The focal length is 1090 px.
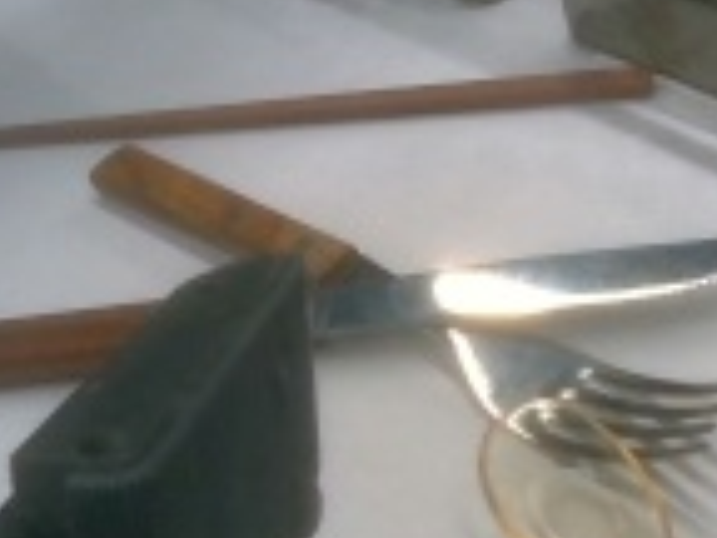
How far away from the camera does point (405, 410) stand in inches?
9.11

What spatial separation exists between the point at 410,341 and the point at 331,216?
0.055 meters

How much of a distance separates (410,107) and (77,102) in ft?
0.388

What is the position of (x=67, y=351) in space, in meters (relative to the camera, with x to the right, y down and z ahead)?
(-0.064, 0.018, 0.261)

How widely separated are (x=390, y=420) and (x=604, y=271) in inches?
2.24

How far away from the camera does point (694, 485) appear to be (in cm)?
19.6

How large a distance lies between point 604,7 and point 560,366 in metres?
0.117

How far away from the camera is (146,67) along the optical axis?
0.375 m

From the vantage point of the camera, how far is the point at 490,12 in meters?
0.343

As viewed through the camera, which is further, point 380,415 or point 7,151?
point 7,151

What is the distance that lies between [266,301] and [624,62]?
23.4 cm

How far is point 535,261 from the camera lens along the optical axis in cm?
24.5

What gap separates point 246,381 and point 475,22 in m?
0.274

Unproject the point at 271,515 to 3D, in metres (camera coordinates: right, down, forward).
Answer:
(-0.006, 0.020, 0.090)

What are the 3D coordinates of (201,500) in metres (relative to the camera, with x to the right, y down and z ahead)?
(-0.010, 0.016, 0.076)

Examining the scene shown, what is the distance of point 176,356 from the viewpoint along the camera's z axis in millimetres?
83

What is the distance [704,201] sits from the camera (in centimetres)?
25.1

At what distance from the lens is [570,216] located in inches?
10.29

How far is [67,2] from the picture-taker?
0.428 metres
